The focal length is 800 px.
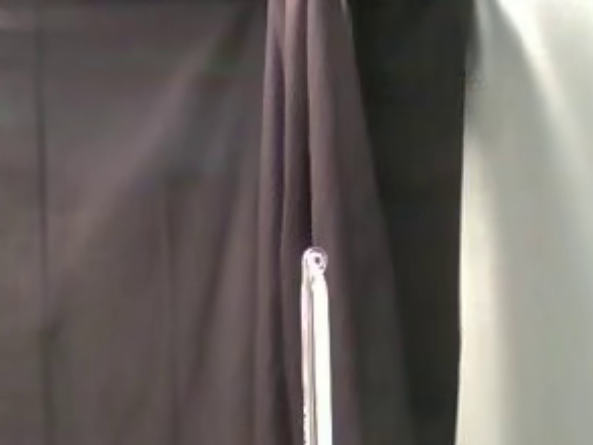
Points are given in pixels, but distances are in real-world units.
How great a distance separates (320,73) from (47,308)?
54.1 cm

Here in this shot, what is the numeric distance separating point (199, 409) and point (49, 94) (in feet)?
1.85

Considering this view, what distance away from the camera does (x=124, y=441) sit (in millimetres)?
1161

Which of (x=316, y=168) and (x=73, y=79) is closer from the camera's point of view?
(x=316, y=168)

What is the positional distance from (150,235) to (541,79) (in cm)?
62.2

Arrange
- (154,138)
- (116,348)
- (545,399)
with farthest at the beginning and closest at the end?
(154,138), (116,348), (545,399)

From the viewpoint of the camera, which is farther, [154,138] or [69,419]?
[154,138]

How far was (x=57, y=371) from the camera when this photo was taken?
1.18 meters

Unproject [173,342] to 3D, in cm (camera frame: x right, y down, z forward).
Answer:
(-19.0, 18.5, 120.4)

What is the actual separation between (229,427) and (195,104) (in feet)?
1.72

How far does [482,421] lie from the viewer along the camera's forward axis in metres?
1.28

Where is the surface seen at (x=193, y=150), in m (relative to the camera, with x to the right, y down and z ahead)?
(-0.166, -0.113, 1.290)

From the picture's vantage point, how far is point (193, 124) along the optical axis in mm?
1301

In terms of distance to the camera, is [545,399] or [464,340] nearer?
[545,399]

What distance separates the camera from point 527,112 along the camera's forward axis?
1.22 m

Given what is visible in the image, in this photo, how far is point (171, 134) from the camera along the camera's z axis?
1288 millimetres

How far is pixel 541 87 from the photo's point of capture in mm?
1178

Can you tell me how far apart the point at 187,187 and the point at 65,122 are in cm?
22.3

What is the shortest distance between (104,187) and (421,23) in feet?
1.94

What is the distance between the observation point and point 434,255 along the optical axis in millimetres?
1254

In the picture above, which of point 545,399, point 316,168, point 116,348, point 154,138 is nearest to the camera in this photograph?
point 316,168

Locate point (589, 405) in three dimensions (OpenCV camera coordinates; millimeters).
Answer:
(379, 237, 1020)

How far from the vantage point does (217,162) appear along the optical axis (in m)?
1.29
